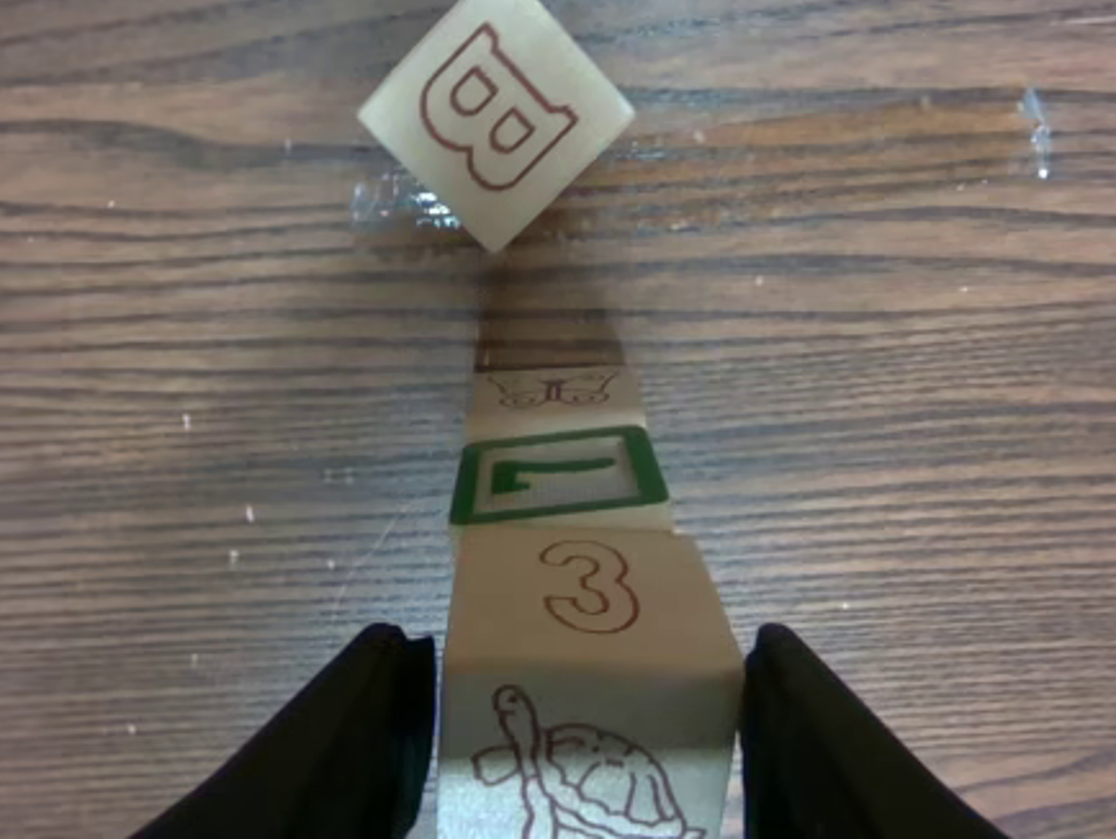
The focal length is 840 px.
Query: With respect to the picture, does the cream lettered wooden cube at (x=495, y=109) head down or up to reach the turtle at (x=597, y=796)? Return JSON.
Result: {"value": "down"}
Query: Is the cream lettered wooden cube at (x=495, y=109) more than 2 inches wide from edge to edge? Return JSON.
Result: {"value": false}
